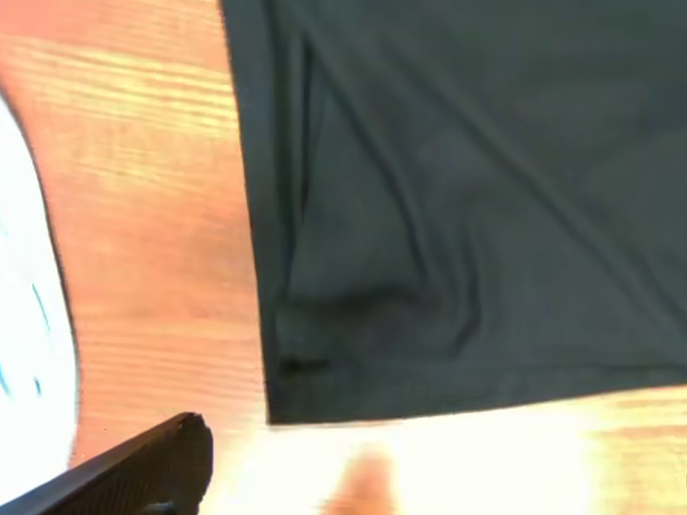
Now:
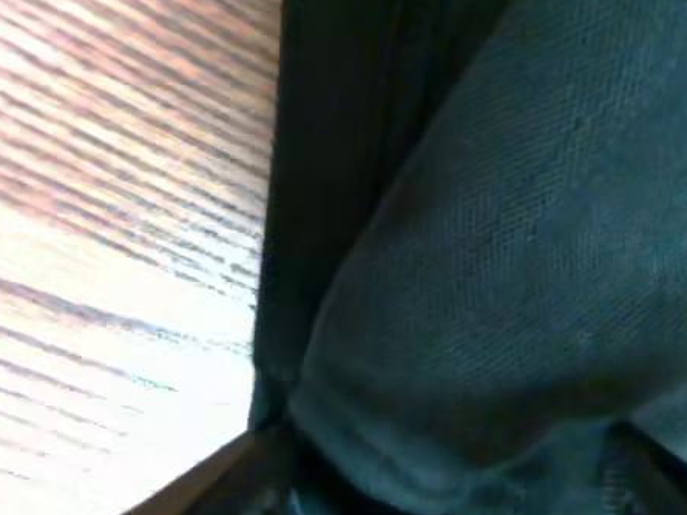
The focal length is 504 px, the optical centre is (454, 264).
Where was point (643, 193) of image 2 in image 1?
[341, 270]
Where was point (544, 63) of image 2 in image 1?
[308, 253]
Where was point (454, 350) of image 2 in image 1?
[313, 320]
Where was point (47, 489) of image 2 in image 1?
[215, 407]
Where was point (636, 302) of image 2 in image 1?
[352, 295]
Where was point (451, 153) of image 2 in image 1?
[296, 275]
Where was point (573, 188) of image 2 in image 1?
[325, 274]
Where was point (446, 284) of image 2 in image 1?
[305, 304]
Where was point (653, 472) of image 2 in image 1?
on the gripper
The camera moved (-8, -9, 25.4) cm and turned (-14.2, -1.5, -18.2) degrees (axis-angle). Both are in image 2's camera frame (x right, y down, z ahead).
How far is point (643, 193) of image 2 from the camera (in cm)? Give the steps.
In image 1: (341, 270)
Lens distortion: small
Corrected for the turn = (341, 270) rotated by (14.2, 1.5, 18.2) degrees = (375, 110)
Parallax in x = 375 - 643 = -268 px
Pixels from centre = 375 - 454 = -79 px
Depth = (focal length · move right - pixels from centre · move ahead) / parallax = (504 · (-8) - (-79) · 25.4) / (-268) = (-4032 - (-2006.6)) / (-268) = -2025.4 / (-268) = 7.6 cm
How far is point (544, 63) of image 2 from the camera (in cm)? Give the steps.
In image 1: (308, 253)
Lens distortion: small
Corrected for the turn = (308, 253) rotated by (14.2, 1.5, 18.2) degrees = (347, 82)
Parallax in x = 347 - 544 = -197 px
Pixels from centre = 347 - 454 = -107 px
Depth = (focal length · move right - pixels from centre · move ahead) / parallax = (504 · (-8) - (-107) · 25.4) / (-197) = (-4032 - (-2717.8)) / (-197) = -1314.2 / (-197) = 6.7 cm
